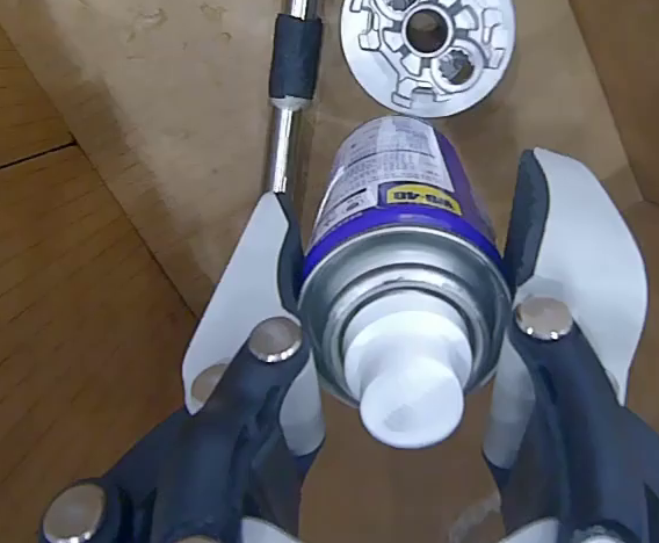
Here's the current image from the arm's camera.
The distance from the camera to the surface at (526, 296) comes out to nine centimetres.
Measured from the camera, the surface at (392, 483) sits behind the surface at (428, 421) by ten centimetres.
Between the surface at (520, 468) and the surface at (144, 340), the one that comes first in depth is the surface at (520, 468).
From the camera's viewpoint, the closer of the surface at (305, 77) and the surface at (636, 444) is the surface at (636, 444).
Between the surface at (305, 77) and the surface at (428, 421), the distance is seventeen centimetres.
